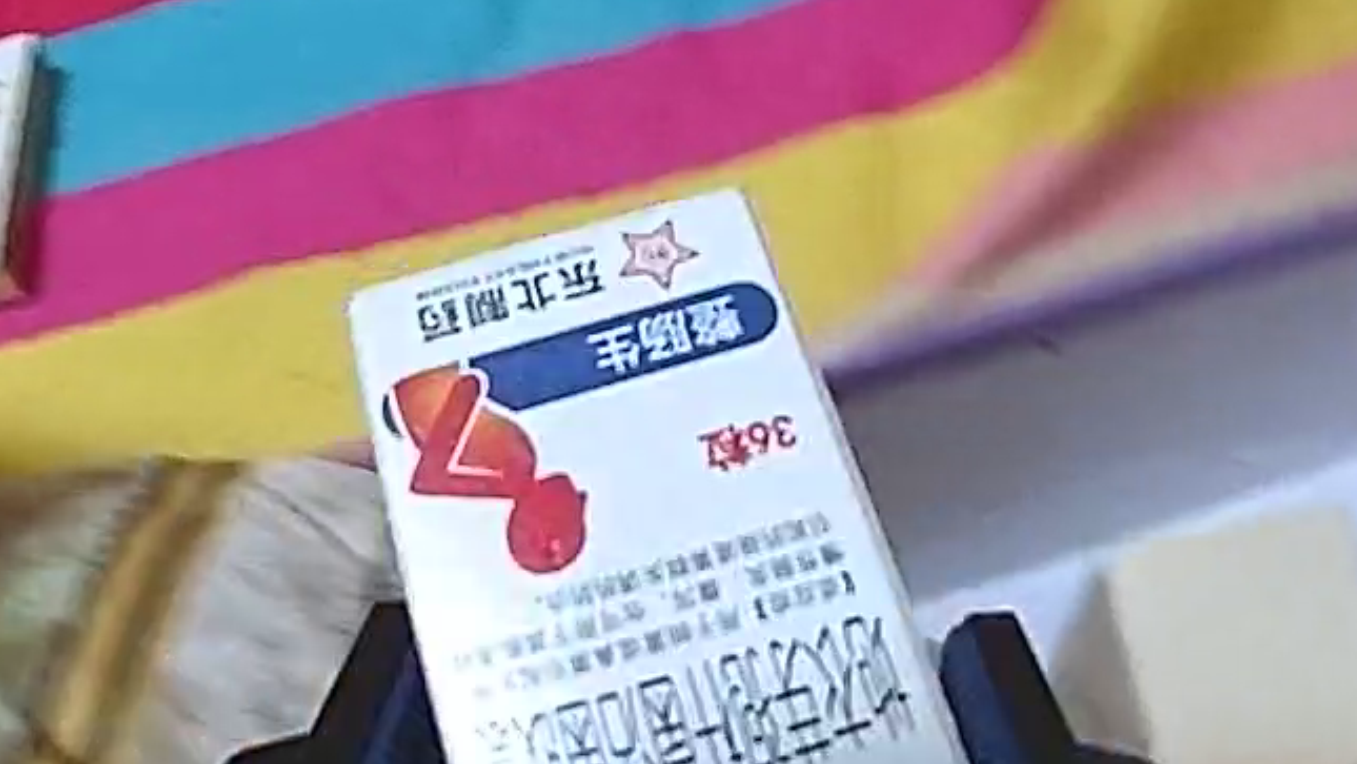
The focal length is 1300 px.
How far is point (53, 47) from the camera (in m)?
0.316
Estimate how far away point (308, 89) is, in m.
0.293
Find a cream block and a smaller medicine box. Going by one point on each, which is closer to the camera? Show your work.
Cream block: at (1254, 649), depth ≈ 20.2 cm
Smaller medicine box: at (657, 565), depth ≈ 10.6 cm
Compare the depths: 10.6 < 20.2
Closer to the camera: smaller medicine box
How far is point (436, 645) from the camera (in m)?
0.103
